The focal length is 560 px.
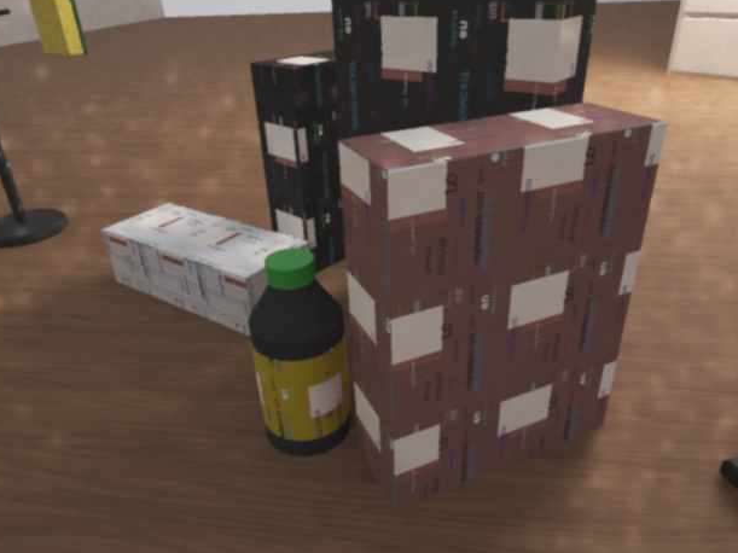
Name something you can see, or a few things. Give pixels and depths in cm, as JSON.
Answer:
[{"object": "bottle", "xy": [300, 358], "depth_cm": 34.1}, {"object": "box", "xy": [196, 261], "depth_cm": 50.7}]

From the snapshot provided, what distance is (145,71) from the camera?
198.7 centimetres

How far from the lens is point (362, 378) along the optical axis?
340mm

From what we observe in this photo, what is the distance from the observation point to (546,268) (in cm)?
30.2

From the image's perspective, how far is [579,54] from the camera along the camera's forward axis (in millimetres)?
374

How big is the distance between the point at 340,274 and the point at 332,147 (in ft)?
0.44

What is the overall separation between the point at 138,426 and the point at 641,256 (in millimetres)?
527

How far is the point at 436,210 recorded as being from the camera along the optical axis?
0.26 metres

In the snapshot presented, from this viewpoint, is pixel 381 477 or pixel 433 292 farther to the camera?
pixel 381 477

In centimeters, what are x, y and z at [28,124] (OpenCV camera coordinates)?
(-79.3, -35.3, 130.9)

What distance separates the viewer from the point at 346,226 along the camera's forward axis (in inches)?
11.97

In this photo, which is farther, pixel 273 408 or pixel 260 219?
pixel 260 219

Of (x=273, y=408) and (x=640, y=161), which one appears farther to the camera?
(x=273, y=408)

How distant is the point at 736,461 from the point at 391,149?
28.7 centimetres

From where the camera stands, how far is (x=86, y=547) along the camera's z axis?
12.83 inches

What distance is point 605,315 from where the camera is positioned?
1.118ft

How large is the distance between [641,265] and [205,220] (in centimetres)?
46.5

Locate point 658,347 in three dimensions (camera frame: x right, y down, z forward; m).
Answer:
(0.244, 0.059, 0.471)
